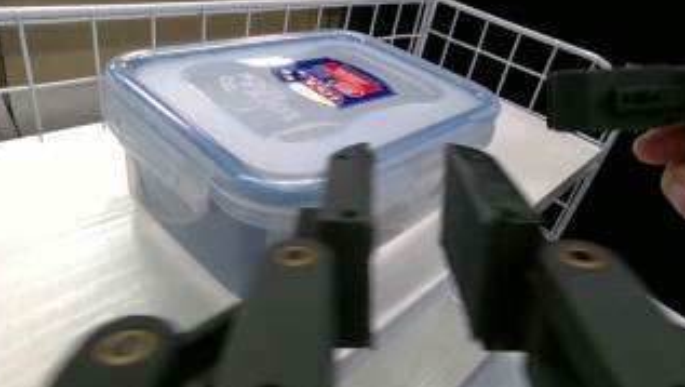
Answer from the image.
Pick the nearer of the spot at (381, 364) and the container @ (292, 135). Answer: container @ (292, 135)
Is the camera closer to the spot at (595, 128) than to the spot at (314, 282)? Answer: No
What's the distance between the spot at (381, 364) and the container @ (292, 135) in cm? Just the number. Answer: 26
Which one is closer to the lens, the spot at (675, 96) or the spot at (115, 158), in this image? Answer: spot at (675, 96)
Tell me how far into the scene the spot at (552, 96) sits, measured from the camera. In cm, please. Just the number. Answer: 17
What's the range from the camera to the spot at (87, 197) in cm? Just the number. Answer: 18
